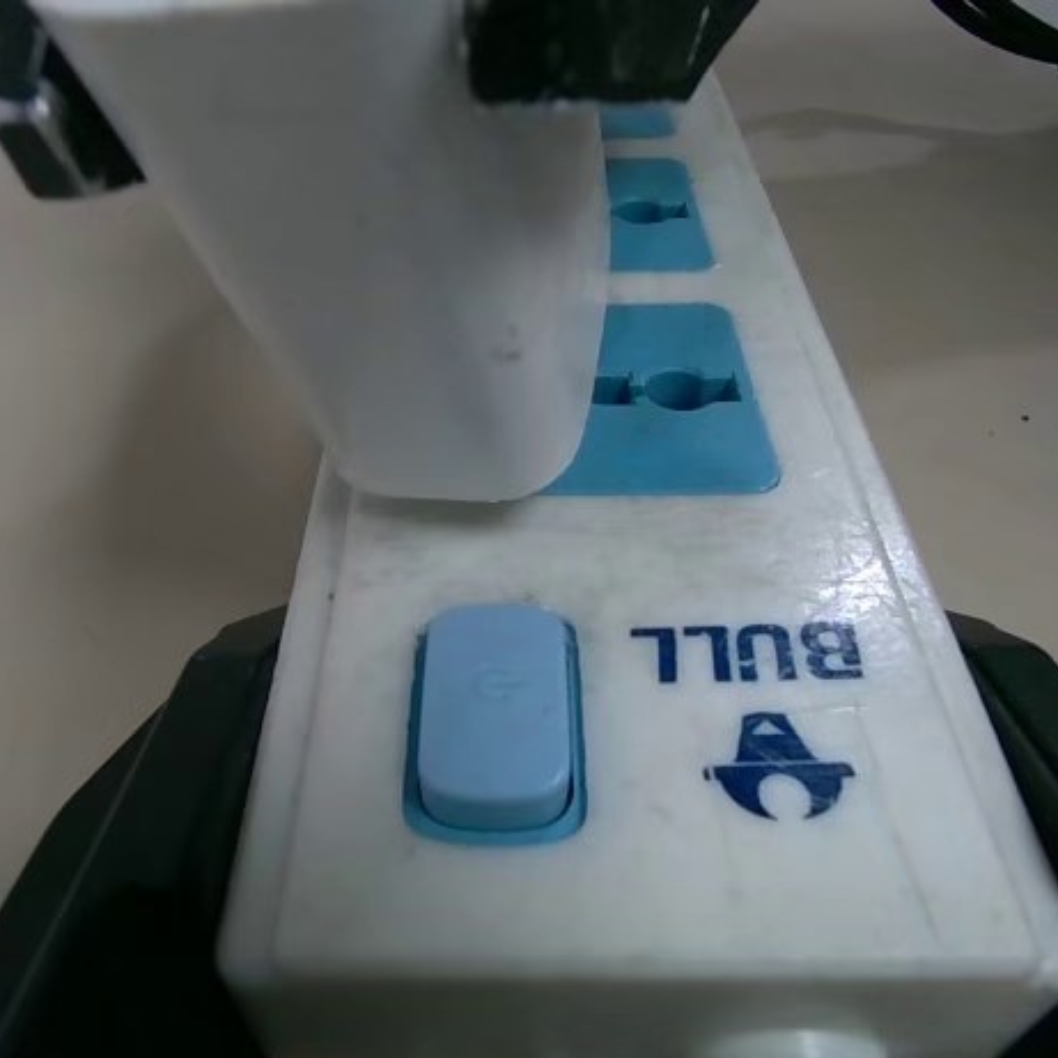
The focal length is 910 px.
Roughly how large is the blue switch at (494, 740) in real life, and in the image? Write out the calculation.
Physical size ≈ 1.8 cm
Edge pixels: (494, 604), (494, 843)
Apparent size = 843 - 604 = 239 px
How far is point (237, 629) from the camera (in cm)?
8.0
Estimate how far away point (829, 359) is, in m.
0.095
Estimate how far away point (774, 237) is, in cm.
11.2
